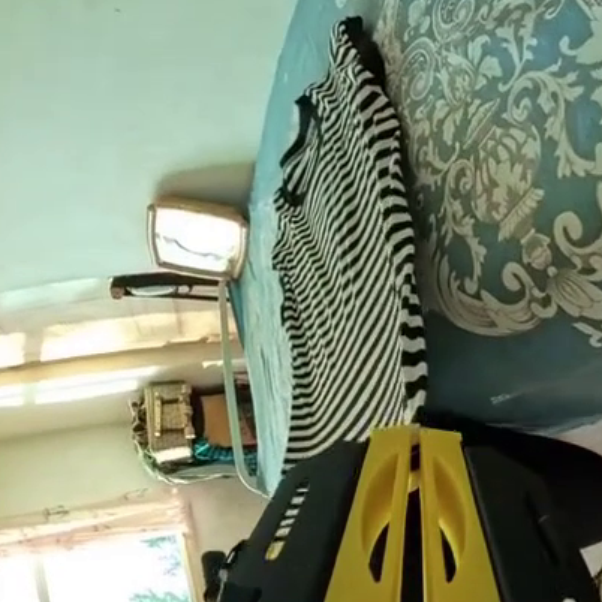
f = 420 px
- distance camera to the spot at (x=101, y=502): 2.47 m.
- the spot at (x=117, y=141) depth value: 0.97 m.
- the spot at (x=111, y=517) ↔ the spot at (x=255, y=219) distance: 2.31 m.
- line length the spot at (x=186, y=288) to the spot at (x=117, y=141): 0.64 m.
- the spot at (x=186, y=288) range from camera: 1.51 m.
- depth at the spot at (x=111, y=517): 2.39 m.
